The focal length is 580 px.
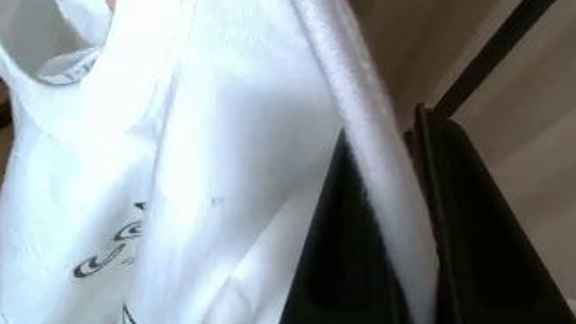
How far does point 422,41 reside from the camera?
118.4 cm

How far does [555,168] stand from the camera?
115.5 cm

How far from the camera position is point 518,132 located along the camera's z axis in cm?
116.3

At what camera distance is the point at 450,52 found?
3.763 ft

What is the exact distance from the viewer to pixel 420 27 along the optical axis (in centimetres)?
115.8

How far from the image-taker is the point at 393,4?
116.3 centimetres

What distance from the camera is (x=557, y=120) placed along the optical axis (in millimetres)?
1059

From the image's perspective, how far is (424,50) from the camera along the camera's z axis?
1199 mm
